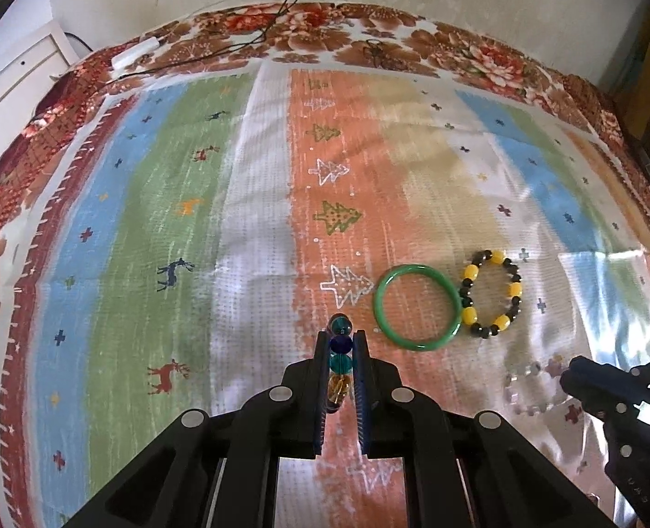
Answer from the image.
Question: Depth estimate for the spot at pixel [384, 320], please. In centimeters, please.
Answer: Approx. 20.5 centimeters

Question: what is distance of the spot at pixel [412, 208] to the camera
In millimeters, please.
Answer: Approx. 266 millimeters

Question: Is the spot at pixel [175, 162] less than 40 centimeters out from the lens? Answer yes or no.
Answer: Yes

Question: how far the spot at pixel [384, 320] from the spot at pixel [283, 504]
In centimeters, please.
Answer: Approx. 15.2 centimeters

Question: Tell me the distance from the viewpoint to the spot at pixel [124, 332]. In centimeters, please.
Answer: Approx. 18.1 centimeters

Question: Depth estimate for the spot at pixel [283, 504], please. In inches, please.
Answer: Approx. 5.2 inches

